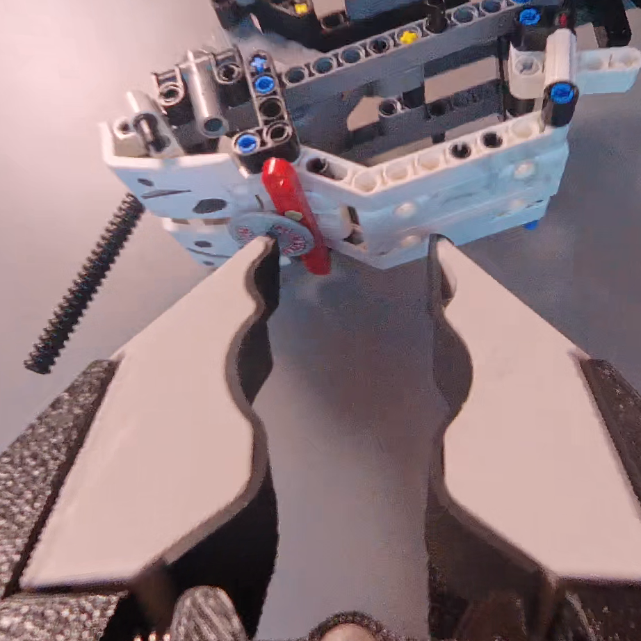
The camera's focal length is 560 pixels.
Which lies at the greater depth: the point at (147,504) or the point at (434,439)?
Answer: The point at (434,439).
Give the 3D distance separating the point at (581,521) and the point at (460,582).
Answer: 1.9 centimetres.
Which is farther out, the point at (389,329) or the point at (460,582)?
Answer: The point at (389,329).
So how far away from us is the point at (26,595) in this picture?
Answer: 6.5 centimetres.
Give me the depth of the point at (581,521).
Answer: 6.7 centimetres.
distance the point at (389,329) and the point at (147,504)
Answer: 12.5 centimetres.
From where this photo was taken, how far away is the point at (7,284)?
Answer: 20.4 centimetres.
